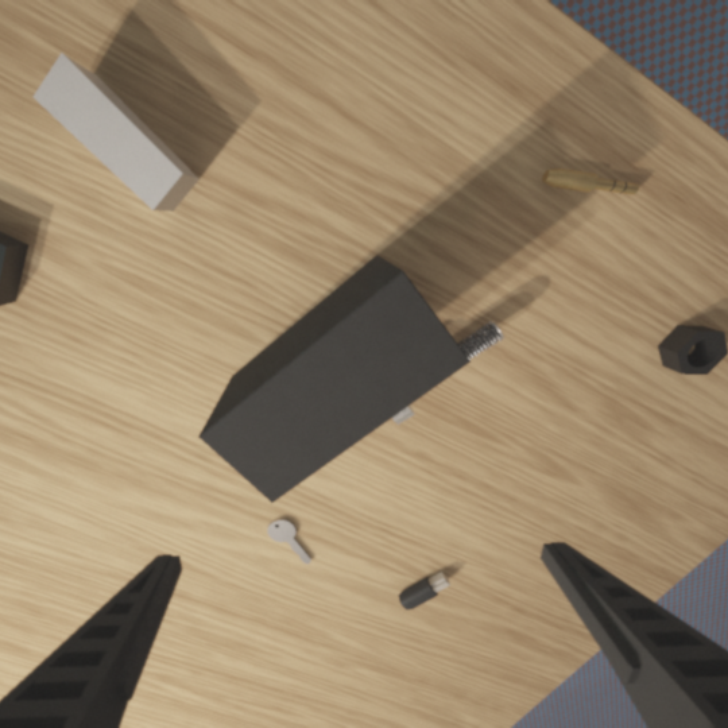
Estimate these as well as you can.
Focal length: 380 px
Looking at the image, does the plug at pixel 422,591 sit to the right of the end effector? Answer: yes
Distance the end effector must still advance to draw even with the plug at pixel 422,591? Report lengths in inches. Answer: Around 6.9 inches to go.
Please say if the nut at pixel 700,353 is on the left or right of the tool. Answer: right
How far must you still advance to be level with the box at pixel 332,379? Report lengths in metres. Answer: 0.097 metres in the pointing direction.
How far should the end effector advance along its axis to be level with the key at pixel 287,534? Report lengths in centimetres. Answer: About 18.3 centimetres.
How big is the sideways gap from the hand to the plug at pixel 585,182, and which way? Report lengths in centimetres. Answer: Looks like 15.3 centimetres right.
